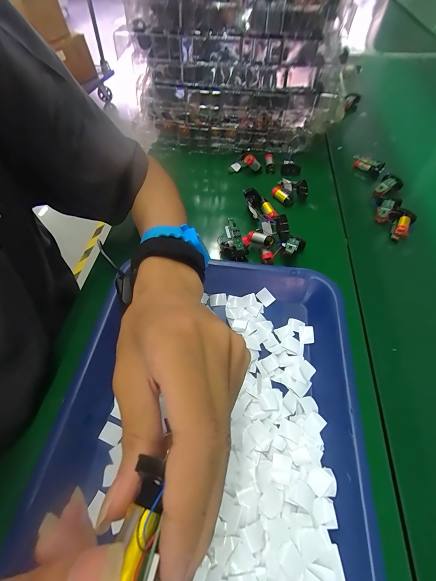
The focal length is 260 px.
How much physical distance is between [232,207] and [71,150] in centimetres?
33.8

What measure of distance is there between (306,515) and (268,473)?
3.7 cm

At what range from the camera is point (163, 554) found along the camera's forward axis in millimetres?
86

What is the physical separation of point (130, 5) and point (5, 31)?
289mm

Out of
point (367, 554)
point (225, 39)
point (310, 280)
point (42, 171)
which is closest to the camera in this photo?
point (367, 554)

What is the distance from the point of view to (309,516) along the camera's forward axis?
20.2 centimetres

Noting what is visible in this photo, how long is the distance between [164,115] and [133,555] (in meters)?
0.54

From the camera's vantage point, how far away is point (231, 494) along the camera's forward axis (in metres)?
0.21

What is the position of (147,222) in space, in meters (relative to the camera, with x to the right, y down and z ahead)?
(-0.079, -0.075, 0.296)

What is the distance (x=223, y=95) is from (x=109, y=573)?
0.51 m

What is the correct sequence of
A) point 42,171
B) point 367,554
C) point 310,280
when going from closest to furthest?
point 367,554, point 42,171, point 310,280

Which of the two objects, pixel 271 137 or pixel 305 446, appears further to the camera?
pixel 271 137

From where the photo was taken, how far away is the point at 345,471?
0.21 m

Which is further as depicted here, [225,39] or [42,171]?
[225,39]

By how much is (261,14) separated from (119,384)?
1.566 feet

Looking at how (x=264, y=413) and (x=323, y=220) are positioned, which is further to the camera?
(x=323, y=220)

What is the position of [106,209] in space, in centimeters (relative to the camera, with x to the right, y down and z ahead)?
(-12.3, -8.9, 29.2)

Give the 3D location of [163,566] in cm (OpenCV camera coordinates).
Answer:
(-1.8, 8.9, 8.6)

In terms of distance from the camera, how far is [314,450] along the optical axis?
0.23 metres

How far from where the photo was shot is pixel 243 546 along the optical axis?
0.19 metres

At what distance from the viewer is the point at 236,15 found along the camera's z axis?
0.35 m

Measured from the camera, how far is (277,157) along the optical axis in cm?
47.3

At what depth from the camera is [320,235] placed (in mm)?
410
